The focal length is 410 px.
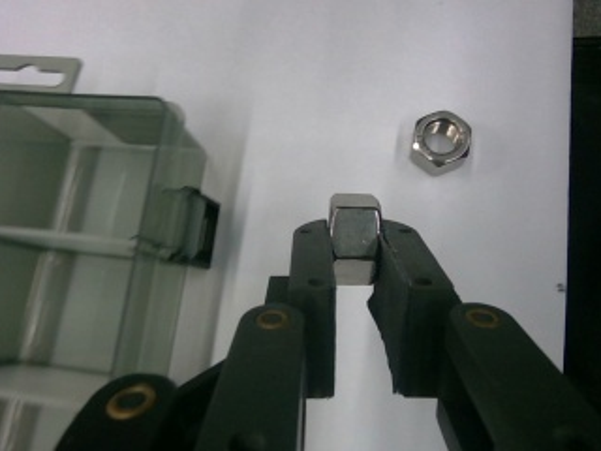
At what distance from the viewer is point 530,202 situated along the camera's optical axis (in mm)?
153

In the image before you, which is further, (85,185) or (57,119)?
(85,185)

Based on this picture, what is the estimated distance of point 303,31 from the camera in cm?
18.5

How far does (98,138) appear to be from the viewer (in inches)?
6.95

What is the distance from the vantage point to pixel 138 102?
14.0 cm

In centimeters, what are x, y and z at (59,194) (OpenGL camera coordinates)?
(-10.4, 1.3, -18.0)

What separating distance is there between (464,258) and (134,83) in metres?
0.165

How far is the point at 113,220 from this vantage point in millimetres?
177

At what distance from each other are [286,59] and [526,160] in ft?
0.363

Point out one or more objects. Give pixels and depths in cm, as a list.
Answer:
- nut [354,237]: 9.1 cm

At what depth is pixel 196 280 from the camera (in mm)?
166

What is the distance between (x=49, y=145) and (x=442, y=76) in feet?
0.544

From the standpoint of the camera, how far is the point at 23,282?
167mm

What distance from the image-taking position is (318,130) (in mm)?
173

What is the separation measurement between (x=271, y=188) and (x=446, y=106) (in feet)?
0.264

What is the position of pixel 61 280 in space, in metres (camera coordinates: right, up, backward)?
(-0.100, -0.023, -0.174)

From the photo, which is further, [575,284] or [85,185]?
[575,284]

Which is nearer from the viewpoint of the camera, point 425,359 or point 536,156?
point 425,359
